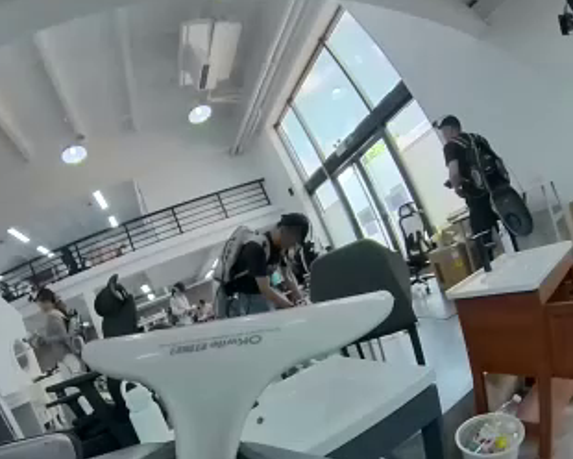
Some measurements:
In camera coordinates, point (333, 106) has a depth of 531.1 cm.
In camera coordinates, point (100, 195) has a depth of 550.2 cm.
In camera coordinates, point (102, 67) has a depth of 448.2 cm.
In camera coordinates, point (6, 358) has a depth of 214.9 cm.
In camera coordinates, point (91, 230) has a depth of 541.6 cm.
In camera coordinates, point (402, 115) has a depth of 428.7 cm.
